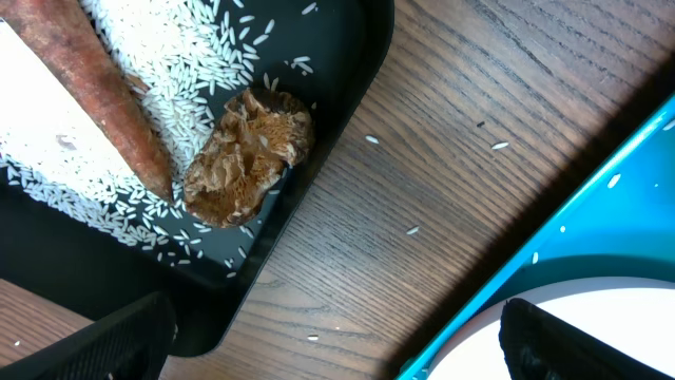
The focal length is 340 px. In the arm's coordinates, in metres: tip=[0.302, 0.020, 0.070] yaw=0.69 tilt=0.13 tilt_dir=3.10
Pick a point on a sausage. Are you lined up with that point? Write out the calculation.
Sausage: at (50, 24)
Going straight down, the gripper lands at: (352, 202)
Offset right in the picture ≈ -0.114 m
Offset up in the picture ≈ 0.077 m
Picture right, in the arm's axes = (cos(yaw), sin(yaw)) = (cos(0.69), sin(0.69)) = (0.771, 0.637)
Picture up, in the arm's axes = (-sin(yaw), cos(yaw)) = (-0.637, 0.771)
Move = offset right × picture right + offset up × picture up = -0.114 × (0.771, 0.637) + 0.077 × (-0.637, 0.771) = (-0.137, -0.013) m
New position = tip + move = (0.302, 0.020) + (-0.137, -0.013) = (0.165, 0.007) m
Distance to move = √((-0.137)² + (-0.013)²) = 0.138 m
Lined up (within 0.02 m)? 0.138 ≥ 0.02, so no
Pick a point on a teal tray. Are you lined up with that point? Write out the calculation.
Teal tray: at (605, 236)
Going straight down, the gripper lands at: (352, 202)
Offset right in the picture ≈ 0.118 m
Offset up in the picture ≈ -0.009 m
Picture right, in the arm's axes = (cos(yaw), sin(yaw)) = (cos(0.69), sin(0.69)) = (0.771, 0.637)
Picture up, in the arm's axes = (-sin(yaw), cos(yaw)) = (-0.637, 0.771)
Move = offset right × picture right + offset up × picture up = 0.118 × (0.771, 0.637) + (-0.009) × (-0.637, 0.771) = (0.097, 0.068) m
New position = tip + move = (0.302, 0.020) + (0.097, 0.068) = (0.399, 0.088) m
Distance to move = √(0.097² + 0.068²) = 0.118 m
Lined up (within 0.02 m)? 0.118 ≥ 0.02, so no
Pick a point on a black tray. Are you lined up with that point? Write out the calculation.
Black tray: at (66, 262)
Going straight down, the gripper lands at: (352, 202)
Offset right in the picture ≈ -0.144 m
Offset up in the picture ≈ -0.032 m
Picture right, in the arm's axes = (cos(yaw), sin(yaw)) = (cos(0.69), sin(0.69)) = (0.771, 0.637)
Picture up, in the arm's axes = (-sin(yaw), cos(yaw)) = (-0.637, 0.771)
Move = offset right × picture right + offset up × picture up = -0.144 × (0.771, 0.637) + (-0.032) × (-0.637, 0.771) = (-0.091, -0.116) m
New position = tip + move = (0.302, 0.020) + (-0.091, -0.116) = (0.211, -0.096) m
Distance to move = √((-0.091)² + (-0.116)²) = 0.147 m
Lined up (within 0.02 m)? 0.147 ≥ 0.02, so no
